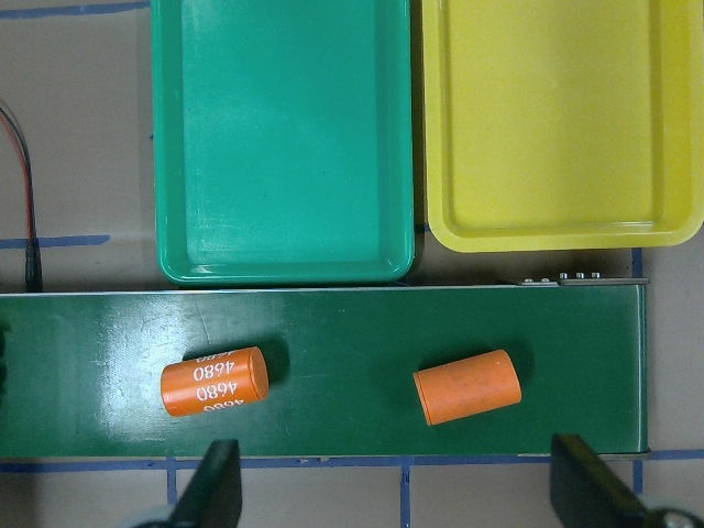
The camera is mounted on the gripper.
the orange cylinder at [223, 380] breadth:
0.05 metres
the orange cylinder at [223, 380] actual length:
0.09 metres
